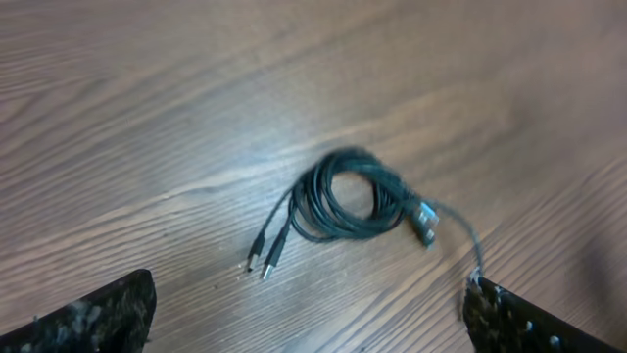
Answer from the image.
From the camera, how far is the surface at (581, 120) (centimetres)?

41.8cm

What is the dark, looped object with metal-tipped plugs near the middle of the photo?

It is a coiled cable.

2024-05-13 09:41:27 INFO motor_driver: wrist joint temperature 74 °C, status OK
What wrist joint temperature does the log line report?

The log line reports a wrist joint temperature of 74 °C.

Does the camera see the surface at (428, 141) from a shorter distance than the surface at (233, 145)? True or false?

false

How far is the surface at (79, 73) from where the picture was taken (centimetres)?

28.2cm

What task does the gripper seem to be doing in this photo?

It seems to be handling or about to pick up the item lying on the wooden surface.

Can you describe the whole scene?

A dark coiled cable with several connectors lies on a brown wood-grain surface. Two dark gripper fingers show at the lower left and lower right edges, and the rest of the surface looks mostly bare.

